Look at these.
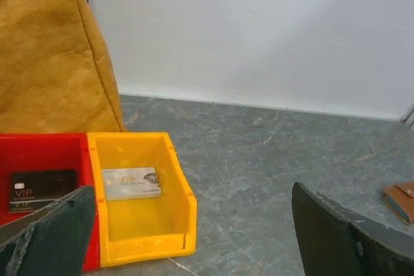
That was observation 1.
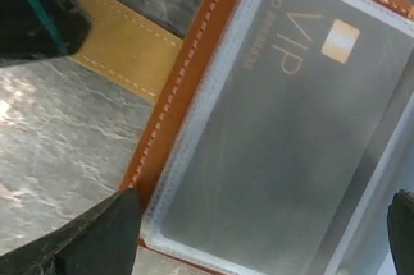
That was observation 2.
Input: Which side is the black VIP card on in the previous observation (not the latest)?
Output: left
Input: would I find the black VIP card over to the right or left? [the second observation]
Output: right
